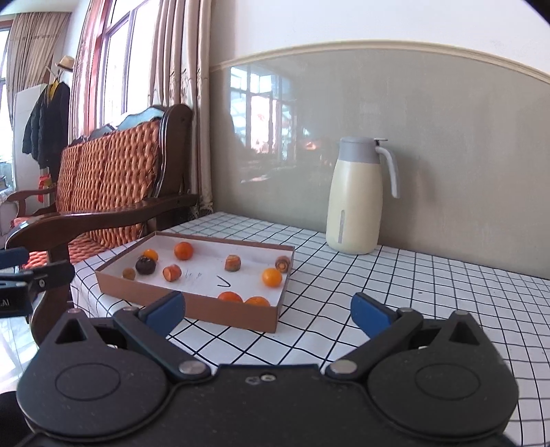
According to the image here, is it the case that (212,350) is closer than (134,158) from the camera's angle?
Yes

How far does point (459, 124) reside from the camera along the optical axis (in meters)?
0.480

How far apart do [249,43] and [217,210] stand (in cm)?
65.7

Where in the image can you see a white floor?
[12,350]

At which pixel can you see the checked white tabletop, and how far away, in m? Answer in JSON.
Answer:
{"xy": [413, 292], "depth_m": 0.431}

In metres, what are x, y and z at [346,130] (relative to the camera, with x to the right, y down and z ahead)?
(0.218, -0.289, 0.656)

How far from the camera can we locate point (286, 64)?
683 mm

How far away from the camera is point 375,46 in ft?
1.729

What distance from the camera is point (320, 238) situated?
698 millimetres

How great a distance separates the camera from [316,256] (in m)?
0.589

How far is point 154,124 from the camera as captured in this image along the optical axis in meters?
0.830

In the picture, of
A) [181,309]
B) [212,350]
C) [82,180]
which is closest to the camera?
[181,309]

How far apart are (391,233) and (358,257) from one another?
161mm

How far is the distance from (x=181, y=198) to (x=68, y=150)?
57.86 inches

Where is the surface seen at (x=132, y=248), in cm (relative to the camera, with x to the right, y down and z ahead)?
(-29.3, 3.1, 50.0)

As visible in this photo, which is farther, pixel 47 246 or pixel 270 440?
pixel 47 246

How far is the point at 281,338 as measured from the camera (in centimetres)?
33.4

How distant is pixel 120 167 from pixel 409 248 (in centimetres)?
111.5

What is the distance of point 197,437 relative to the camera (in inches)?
1.39
